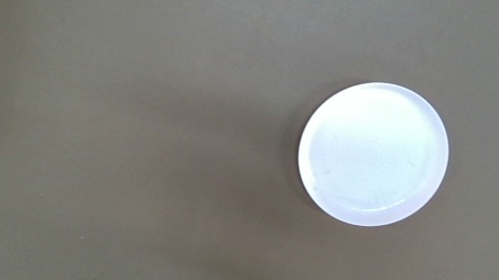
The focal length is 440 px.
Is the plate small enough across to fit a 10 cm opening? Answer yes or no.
No.
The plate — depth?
Close to 55.8 cm.
